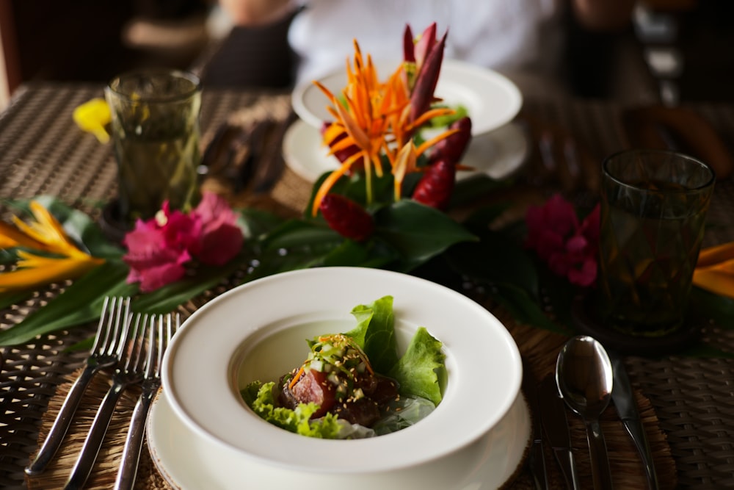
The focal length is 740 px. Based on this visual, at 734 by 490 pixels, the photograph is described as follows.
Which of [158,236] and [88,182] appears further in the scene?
[88,182]

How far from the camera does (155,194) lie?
1.04 m

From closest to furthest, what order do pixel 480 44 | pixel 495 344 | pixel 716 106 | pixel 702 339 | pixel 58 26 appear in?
pixel 495 344 → pixel 702 339 → pixel 716 106 → pixel 480 44 → pixel 58 26

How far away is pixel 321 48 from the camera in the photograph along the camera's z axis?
194 centimetres

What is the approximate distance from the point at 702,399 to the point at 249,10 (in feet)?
4.70

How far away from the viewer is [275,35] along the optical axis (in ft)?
6.70

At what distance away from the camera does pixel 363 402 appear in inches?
25.3

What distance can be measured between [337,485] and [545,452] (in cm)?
20

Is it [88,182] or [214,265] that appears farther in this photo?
[88,182]

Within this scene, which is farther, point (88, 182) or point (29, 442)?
point (88, 182)

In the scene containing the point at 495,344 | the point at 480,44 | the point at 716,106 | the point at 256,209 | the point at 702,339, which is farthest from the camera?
the point at 480,44

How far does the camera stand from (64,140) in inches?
51.2

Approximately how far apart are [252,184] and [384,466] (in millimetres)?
713

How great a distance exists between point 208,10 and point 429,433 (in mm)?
4363

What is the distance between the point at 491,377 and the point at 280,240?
1.32 ft

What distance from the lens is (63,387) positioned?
0.73m

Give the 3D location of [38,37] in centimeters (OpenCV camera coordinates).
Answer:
(-145, -91, 325)

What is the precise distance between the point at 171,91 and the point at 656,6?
2008 mm

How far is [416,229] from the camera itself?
2.90 ft

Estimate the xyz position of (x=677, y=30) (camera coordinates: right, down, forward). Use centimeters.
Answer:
(129, -89, 305)

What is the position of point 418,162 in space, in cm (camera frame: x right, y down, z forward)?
(7, -11, 100)

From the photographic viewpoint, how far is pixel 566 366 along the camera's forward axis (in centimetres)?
73

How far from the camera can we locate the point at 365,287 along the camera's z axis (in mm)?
760
